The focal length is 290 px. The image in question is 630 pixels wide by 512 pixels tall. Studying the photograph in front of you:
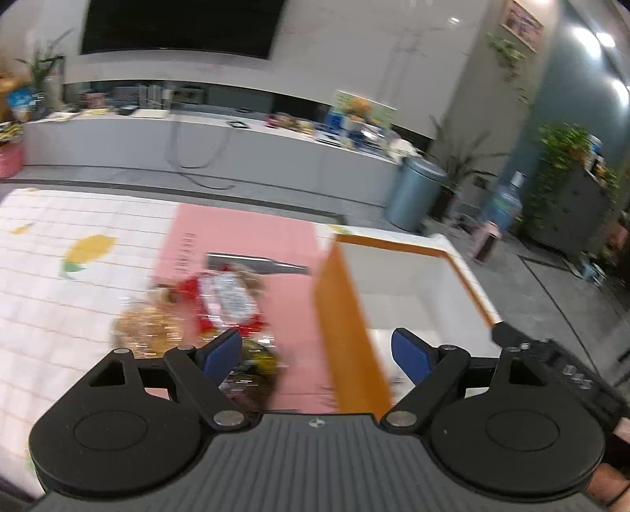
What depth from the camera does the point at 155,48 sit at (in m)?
1.062

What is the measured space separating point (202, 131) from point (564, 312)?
254.2 cm

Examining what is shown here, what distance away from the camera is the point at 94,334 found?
288 millimetres

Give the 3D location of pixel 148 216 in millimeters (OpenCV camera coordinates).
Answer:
(-322, -91, 494)

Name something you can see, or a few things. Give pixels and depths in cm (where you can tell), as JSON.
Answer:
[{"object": "pink mat", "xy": [252, 236], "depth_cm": 53.5}, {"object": "golden snack bag", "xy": [151, 329], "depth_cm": 29.7}, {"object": "red-and-silver snack bag", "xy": [226, 299], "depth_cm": 34.3}, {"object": "white checked tablecloth", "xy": [59, 284]}, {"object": "white storage box", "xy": [409, 284], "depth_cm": 49.6}, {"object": "dark snack bag", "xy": [256, 366], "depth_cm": 29.6}]

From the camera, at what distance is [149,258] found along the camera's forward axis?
0.417 meters

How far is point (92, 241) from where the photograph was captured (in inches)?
15.72

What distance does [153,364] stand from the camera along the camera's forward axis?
83mm

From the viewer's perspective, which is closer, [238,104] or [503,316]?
[503,316]

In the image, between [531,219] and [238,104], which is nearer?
[238,104]

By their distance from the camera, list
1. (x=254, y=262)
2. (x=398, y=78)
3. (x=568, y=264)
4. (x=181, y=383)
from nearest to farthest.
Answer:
(x=181, y=383) < (x=254, y=262) < (x=398, y=78) < (x=568, y=264)

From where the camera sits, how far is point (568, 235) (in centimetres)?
210.9

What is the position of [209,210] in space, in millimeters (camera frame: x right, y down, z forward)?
(-216, -107, 561)

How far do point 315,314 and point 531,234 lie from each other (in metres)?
2.568

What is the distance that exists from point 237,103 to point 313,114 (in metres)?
0.452

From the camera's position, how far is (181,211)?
0.534 metres

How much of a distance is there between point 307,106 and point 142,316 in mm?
1592

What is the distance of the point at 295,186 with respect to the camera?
1581 mm
